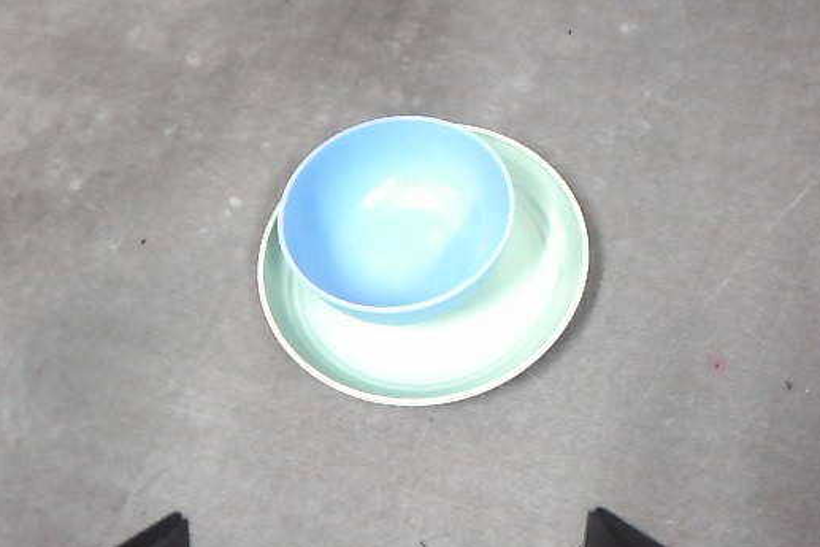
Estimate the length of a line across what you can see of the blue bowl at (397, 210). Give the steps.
True size ≈ 13.2 cm
Edge pixels: (319, 292), (475, 137)
Size in the image = √((475 − 319)² + (292 − 137)²) = 220 px
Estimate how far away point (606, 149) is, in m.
0.479
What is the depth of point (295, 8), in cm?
57.7
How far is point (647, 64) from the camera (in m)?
0.505
